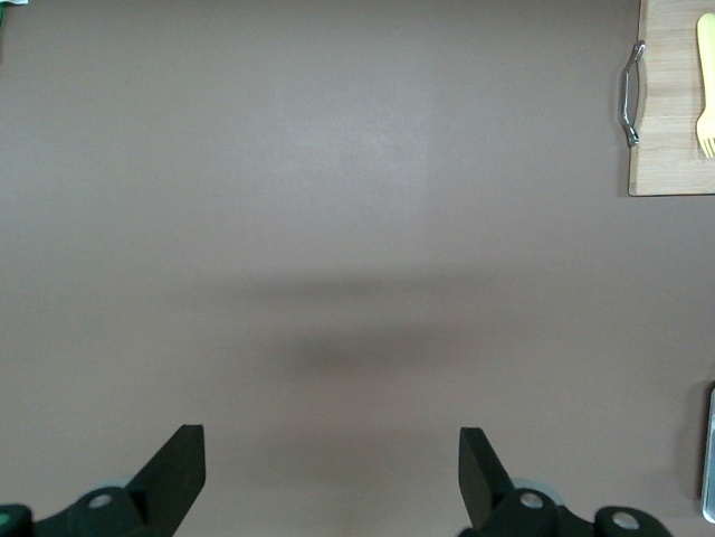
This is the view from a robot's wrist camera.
1. Work out how far the cutting board is from the camera's viewpoint. A rough figure will do.
About 0.52 m.
2. Along the viewing direction, how far away is the point at (276, 57)? A rough figure will do.
About 0.51 m.
3. The point at (30, 199) is how far from the camera? A rough figure will do.
About 0.54 m.
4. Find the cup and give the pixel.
No cup visible.
